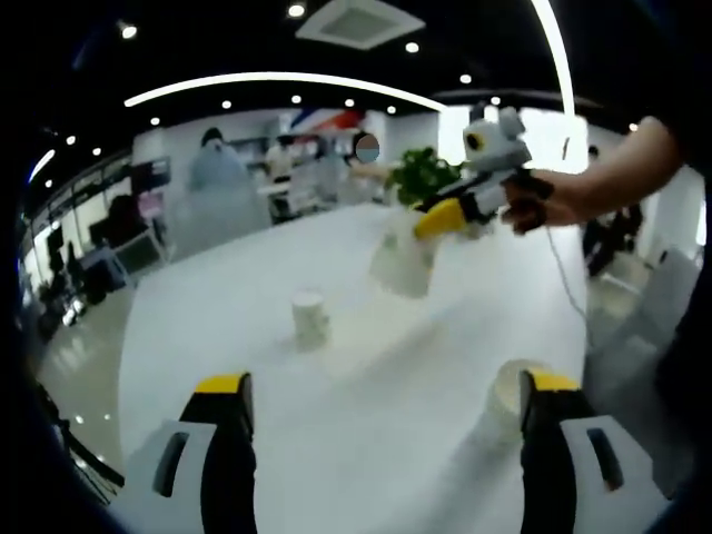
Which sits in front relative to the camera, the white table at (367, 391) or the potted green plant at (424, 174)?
the white table
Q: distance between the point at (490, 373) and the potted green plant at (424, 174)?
60.1 centimetres
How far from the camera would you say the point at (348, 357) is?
34.4 centimetres
